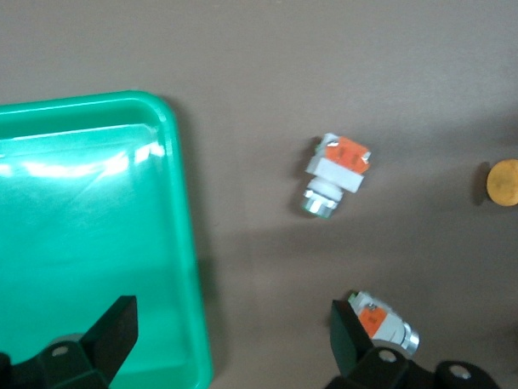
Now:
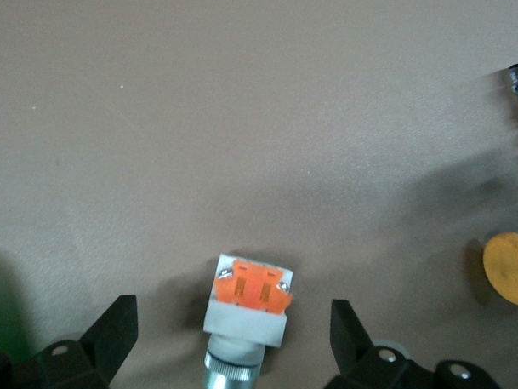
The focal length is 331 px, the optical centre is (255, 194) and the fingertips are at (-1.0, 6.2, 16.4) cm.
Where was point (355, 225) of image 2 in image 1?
[412, 135]
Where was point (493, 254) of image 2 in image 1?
[496, 171]
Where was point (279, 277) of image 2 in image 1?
[363, 153]
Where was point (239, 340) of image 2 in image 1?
[333, 184]
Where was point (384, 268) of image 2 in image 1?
[422, 167]
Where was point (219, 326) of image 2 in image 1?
[324, 173]
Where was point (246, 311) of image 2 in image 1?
[341, 168]
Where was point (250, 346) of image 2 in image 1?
[338, 188]
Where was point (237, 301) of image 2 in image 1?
[337, 161]
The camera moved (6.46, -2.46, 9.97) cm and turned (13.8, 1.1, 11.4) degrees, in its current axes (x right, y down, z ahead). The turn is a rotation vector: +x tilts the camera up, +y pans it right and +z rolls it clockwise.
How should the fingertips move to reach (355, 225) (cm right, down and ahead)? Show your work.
Same point in image 1: (412, 135)
Lens distortion: small
Without the rotation = (412, 135) rotated by (-13.8, -1.1, -11.4) degrees = (394, 187)
Shift in x = 394 - 355 = 39 px
Pixels from centre = 394 - 255 = 139 px
Depth = (focal length × move right - pixels from centre × move ahead) / shift = (331 × 6.46 - 139 × 9.97) / 39 = (2138.26 - 1385.83) / 39 = 752.43 / 39 = 19.3 cm
Right of the camera = (x - centre x) × depth / focal length = (355 - 255) × 19.3 / 331 = 5.8 cm
Down from the camera = (y - centre y) × depth / focal length = (225 - 194) × 19.3 / 331 = 1.8 cm
From the fingertips = (right, down, depth) - fingertips = (5.8, 1.8, 19.3) - (-1.0, 6.2, 16.4) = (6.8, -4.4, 2.9) cm
If I closed now, would that point be between the fingertips? no
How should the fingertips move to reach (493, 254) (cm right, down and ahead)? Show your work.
Same point in image 1: (496, 171)
Lens distortion: small
Without the rotation = (496, 171) rotated by (-13.8, -1.1, -11.4) degrees = (484, 204)
Shift in y = 204 - 254 = -50 px
Pixels from centre = 204 - 194 = 10 px
Depth = (focal length × move down - pixels from centre × move ahead) / shift = (331 × (-2.46) - 10 × 9.97) / (-50) = (-814.26 - 99.7) / (-50) = -913.96 / (-50) = 18.3 cm
Right of the camera ≈ 13.4 cm
Down from the camera ≈ 3.3 cm
From the fingertips = (right, down, depth) - fingertips = (13.4, 3.3, 18.3) - (-1.0, 6.2, 16.4) = (14.4, -2.9, 1.9) cm
If I closed now, would that point be between the fingertips? no
